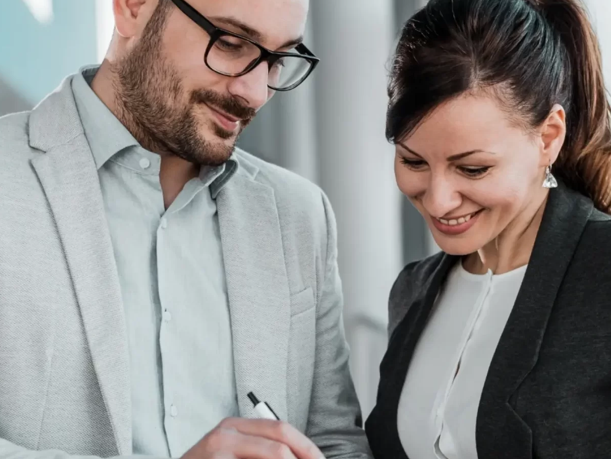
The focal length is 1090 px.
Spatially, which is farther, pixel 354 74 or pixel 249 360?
pixel 354 74

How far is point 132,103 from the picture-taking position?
1.61 metres

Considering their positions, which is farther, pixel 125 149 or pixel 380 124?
pixel 380 124

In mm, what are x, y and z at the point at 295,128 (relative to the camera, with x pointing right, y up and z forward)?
(-105, 1092, 11854)

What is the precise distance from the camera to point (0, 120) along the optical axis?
155 centimetres

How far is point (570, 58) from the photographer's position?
5.43ft

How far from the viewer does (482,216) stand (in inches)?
63.3

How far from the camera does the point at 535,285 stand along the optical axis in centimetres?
148

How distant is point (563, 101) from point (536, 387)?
459mm

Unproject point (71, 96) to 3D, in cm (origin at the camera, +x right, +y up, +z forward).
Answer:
(-34, 19, 161)

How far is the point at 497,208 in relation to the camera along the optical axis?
5.23 ft

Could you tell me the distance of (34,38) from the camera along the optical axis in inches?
610

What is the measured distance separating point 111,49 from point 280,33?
0.88 ft

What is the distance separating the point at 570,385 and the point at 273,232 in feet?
1.67

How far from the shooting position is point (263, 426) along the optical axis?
114 cm

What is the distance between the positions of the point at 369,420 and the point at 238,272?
338 mm

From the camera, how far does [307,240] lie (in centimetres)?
170

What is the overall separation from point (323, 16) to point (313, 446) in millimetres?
5343

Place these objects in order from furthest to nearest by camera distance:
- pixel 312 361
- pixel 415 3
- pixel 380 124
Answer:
pixel 380 124
pixel 415 3
pixel 312 361

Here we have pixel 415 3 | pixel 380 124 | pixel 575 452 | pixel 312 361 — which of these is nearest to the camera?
pixel 575 452

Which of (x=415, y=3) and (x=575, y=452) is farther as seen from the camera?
(x=415, y=3)

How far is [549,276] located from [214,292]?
1.59 ft

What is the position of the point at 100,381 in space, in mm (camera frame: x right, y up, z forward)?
(-261, -194, 1404)
